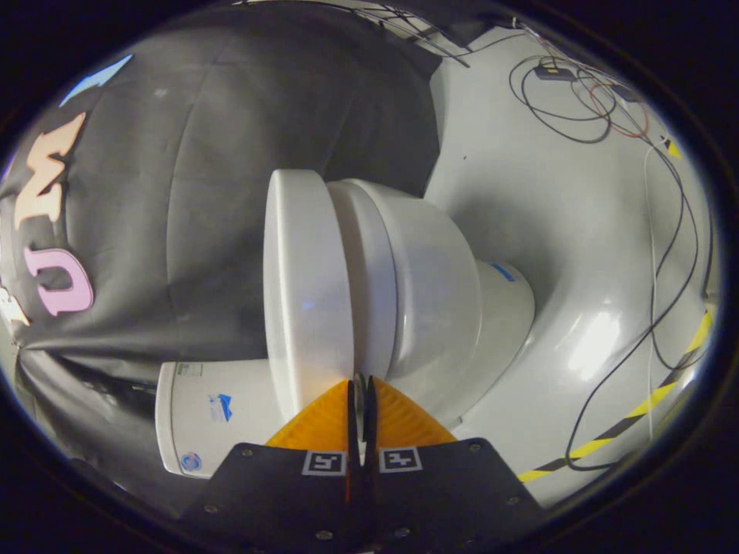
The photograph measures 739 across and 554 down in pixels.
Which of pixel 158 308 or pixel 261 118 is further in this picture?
pixel 158 308

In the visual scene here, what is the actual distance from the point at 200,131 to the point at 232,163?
0.136 m

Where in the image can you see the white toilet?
[429, 292]

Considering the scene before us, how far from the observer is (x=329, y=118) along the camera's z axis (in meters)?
0.497

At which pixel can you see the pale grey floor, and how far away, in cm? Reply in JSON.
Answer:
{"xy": [552, 231], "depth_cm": 38.8}

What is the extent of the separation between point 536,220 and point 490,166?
0.692 feet

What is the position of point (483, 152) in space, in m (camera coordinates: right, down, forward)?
(0.300, -0.374, 0.536)

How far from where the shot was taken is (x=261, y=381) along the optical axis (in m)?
0.459

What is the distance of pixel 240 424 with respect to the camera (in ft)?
1.150

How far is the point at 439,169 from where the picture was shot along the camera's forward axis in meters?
0.703

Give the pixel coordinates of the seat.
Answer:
(359, 269)

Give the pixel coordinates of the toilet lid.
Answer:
[302,285]

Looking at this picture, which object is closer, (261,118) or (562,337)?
(562,337)

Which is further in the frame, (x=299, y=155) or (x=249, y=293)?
(x=249, y=293)

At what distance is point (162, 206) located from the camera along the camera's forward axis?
450 mm

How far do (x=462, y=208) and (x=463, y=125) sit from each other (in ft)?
1.040

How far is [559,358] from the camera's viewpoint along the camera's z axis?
33.7cm

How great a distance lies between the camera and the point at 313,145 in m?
0.530

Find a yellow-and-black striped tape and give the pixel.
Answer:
(630, 418)

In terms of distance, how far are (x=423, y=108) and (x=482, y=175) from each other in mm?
319

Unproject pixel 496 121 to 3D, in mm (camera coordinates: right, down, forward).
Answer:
(334, -468, 475)

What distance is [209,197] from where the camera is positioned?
50.0cm
